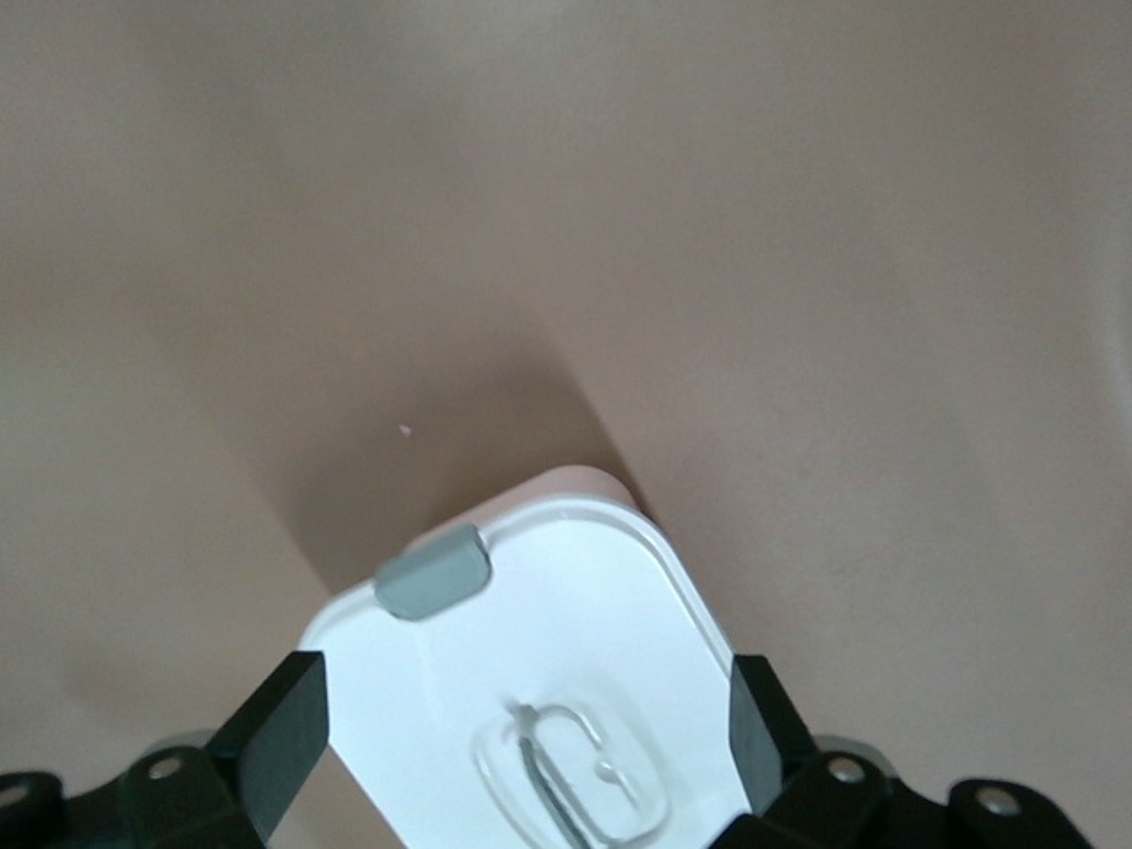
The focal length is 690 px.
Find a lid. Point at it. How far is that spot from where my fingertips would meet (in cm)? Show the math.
Where the fingertips would meet: pixel (528, 691), depth: about 16.4 cm
Lid: pixel (536, 703), depth: about 38.9 cm
Forward = object depth - fingertip depth = 38.9 - 16.4 = 22.5 cm
Right of the fingertips: about -0.9 cm
Down from the fingertips: about 9.2 cm
Distance = sqrt(forward^2 + right^2 + down^2) = sqrt(22.5^2 + (-0.9)^2 + 9.2^2) = 24.3 cm
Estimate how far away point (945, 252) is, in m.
0.459
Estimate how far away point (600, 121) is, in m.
0.445
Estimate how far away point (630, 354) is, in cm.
48.6
